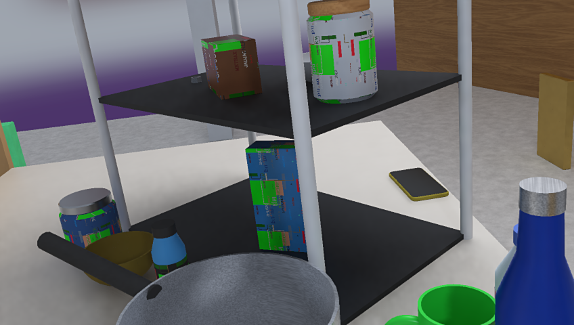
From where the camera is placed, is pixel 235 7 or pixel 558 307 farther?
pixel 235 7

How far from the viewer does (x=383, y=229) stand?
82.6cm

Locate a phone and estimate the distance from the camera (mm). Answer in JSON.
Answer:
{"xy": [418, 184], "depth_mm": 978}

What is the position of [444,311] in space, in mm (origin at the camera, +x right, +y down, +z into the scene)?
(152, 143, 516)

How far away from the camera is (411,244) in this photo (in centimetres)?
77.1

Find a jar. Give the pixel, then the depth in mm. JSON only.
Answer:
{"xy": [89, 216], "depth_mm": 811}

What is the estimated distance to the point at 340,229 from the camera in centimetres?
84.3

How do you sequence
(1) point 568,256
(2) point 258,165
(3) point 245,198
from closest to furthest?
(2) point 258,165
(3) point 245,198
(1) point 568,256

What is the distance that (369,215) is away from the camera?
2.880 feet

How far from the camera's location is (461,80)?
0.708 metres

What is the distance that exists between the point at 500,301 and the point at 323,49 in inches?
13.20

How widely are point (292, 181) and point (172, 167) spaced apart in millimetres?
596

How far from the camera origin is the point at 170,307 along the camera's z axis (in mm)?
555

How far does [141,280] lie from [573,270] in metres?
1.779

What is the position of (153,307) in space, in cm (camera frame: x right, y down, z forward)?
(-13.4, 14.5, 53.6)

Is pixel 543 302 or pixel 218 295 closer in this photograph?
pixel 543 302

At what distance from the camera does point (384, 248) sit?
30.20 inches

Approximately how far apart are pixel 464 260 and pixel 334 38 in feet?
1.164

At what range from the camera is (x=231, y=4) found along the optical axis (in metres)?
1.017

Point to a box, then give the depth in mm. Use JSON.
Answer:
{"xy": [276, 195], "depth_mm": 767}
